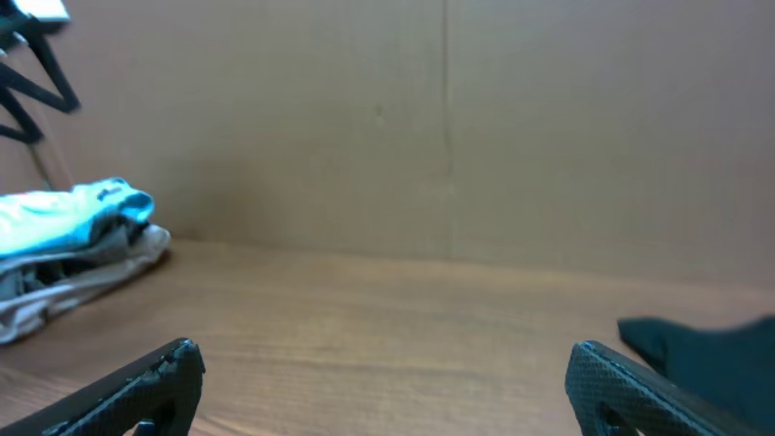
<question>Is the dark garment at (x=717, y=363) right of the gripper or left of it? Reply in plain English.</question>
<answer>Pretty sure it's right.</answer>
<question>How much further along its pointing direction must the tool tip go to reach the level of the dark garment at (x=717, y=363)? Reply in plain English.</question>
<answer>The dark garment at (x=717, y=363): 19.5 centimeters.</answer>
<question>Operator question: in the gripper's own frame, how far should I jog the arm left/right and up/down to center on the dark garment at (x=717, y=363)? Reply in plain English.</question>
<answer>Shift 30.0 centimeters right and 19.6 centimeters down.</answer>
